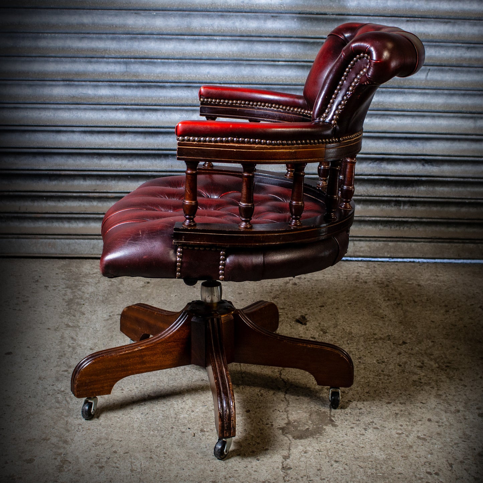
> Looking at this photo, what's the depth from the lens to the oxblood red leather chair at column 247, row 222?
1750 mm, roughly.
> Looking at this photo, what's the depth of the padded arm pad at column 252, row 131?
1681 mm, roughly.
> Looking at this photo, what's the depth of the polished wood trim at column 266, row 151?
1692 mm, roughly.
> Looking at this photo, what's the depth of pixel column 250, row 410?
2030 mm, roughly.
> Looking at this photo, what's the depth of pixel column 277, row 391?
2117 mm, roughly.
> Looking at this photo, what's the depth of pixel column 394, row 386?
2146 mm, roughly.
